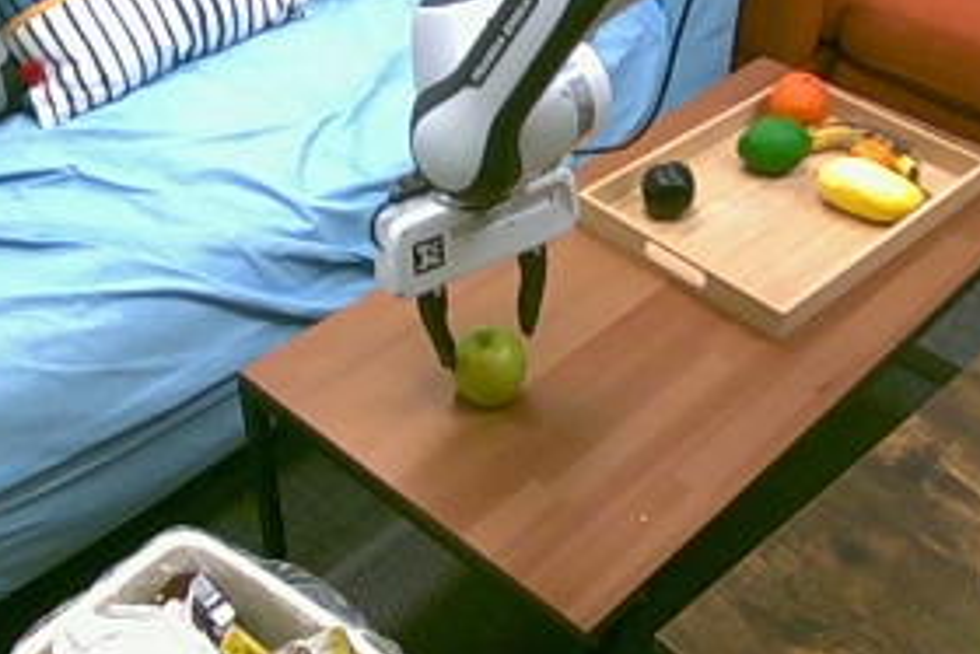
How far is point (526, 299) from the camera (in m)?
1.295
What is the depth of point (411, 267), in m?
1.189
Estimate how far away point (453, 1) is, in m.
1.114
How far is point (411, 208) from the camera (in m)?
1.185
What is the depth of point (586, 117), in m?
1.090
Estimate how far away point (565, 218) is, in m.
1.273
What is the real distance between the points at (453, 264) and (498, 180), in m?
0.200
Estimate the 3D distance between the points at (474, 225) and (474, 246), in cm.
1.9
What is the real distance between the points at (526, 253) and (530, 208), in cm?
4.8
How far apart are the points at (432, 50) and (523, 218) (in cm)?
19.5
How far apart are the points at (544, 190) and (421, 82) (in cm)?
17.1
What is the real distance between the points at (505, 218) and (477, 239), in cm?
3.3
